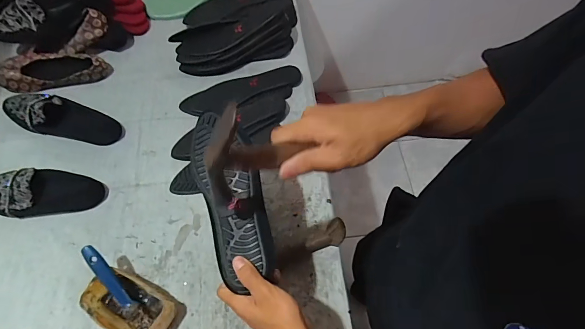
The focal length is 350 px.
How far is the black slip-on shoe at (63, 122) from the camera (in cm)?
71.8
